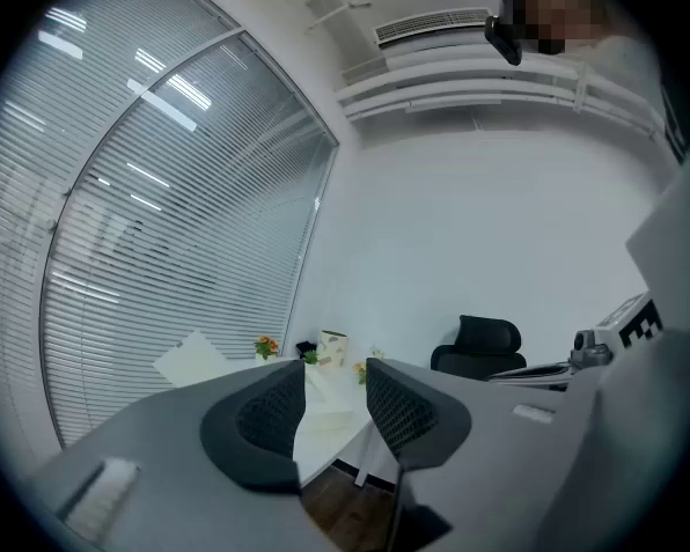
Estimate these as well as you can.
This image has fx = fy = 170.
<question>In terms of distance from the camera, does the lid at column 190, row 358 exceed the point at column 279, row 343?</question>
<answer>No</answer>
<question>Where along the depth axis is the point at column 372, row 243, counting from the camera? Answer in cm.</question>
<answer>113.9 cm</answer>
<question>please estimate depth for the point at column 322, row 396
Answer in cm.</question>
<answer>47.2 cm</answer>
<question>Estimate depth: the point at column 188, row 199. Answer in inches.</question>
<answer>18.3 in</answer>
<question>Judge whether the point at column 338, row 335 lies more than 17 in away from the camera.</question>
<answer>Yes</answer>
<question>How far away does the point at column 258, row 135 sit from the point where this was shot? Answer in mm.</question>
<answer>652 mm</answer>
